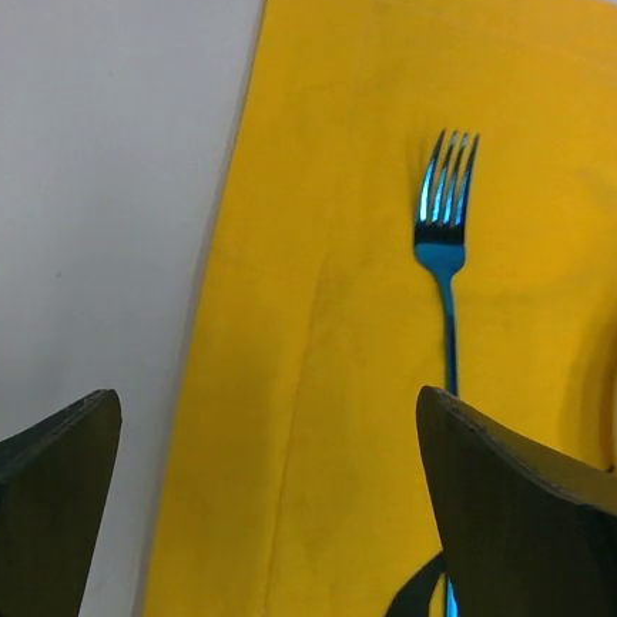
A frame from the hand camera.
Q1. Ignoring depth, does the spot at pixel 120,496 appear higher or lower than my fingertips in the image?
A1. Lower.

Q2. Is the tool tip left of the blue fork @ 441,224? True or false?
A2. True.

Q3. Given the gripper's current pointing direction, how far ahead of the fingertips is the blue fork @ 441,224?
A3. 10.7 centimeters.

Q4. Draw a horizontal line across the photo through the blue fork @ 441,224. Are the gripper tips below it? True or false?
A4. True.

